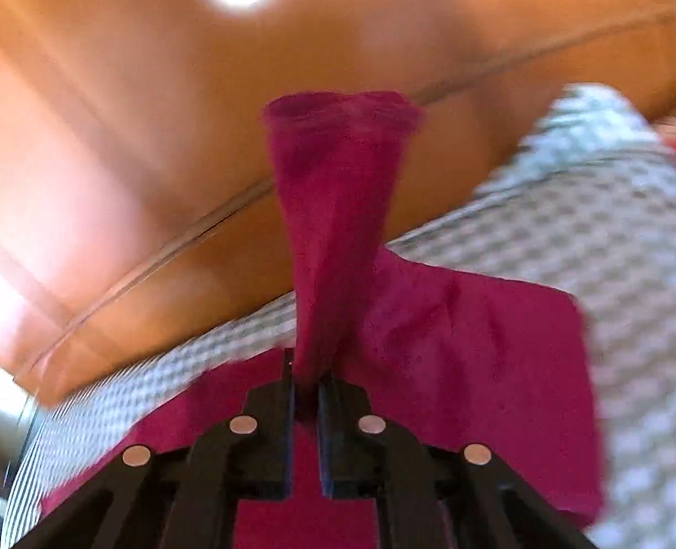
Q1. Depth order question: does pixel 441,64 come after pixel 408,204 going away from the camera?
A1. No

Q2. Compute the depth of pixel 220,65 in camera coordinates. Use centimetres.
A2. 32.0

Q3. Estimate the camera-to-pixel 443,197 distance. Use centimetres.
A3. 42.4

